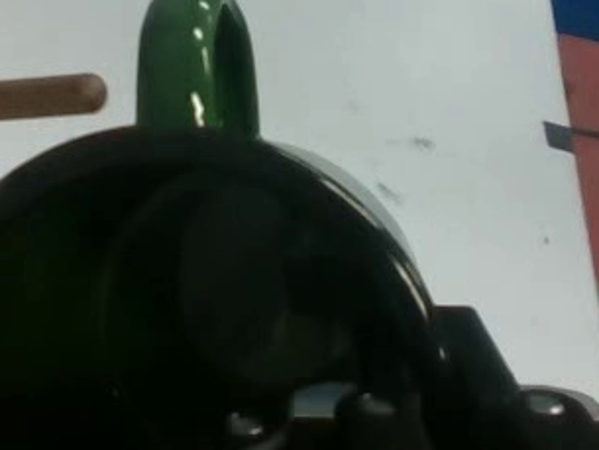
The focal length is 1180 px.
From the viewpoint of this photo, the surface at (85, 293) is 21.0 centimetres away.
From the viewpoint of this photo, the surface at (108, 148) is 17.1 centimetres away.
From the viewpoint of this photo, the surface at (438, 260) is 50.3 centimetres away.
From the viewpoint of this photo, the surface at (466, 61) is 59.5 centimetres away.
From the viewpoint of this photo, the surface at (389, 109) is 55.6 centimetres away.
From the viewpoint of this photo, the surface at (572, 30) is 107.3 centimetres away.
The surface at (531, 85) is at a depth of 59.7 centimetres.
